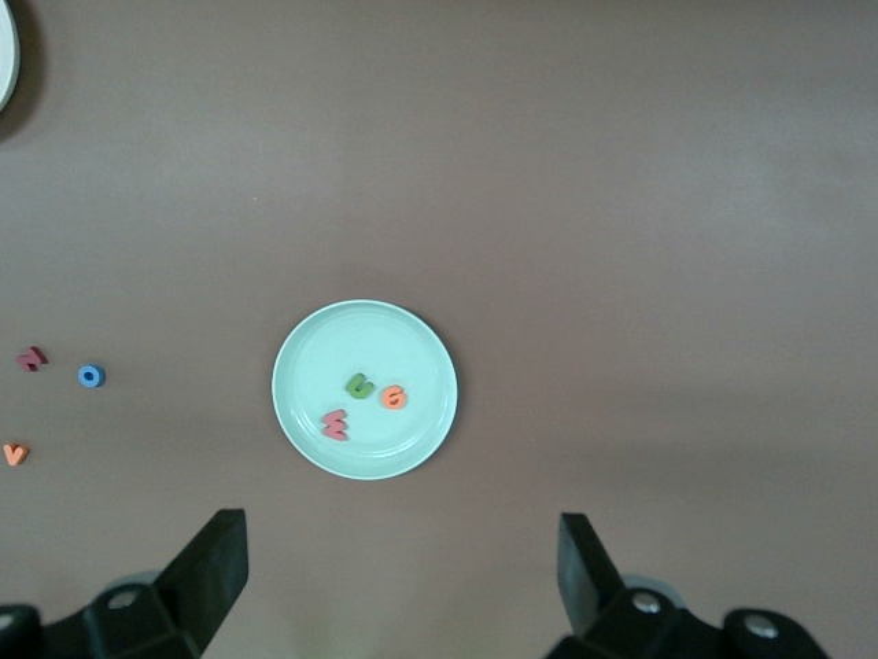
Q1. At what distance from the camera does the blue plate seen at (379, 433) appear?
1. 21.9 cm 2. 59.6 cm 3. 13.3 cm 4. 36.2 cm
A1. 2

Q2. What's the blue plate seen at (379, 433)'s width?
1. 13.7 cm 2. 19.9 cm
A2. 2

